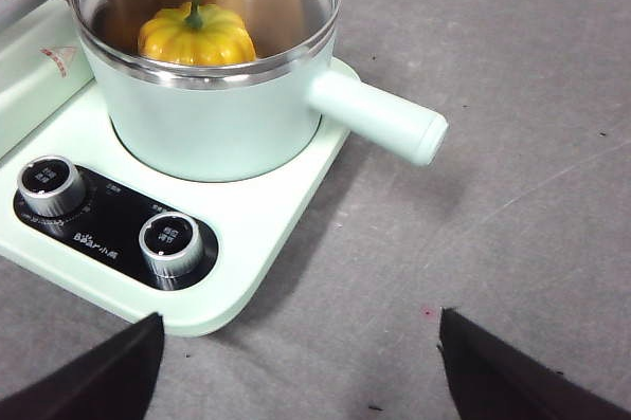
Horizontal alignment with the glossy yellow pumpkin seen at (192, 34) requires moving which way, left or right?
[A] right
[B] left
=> B
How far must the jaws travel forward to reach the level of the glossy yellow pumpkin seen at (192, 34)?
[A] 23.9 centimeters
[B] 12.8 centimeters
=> A
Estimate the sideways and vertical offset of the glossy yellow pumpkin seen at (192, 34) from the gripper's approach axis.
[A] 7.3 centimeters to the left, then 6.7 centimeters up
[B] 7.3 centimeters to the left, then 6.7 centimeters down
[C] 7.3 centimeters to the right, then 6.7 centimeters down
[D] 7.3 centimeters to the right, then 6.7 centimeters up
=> A
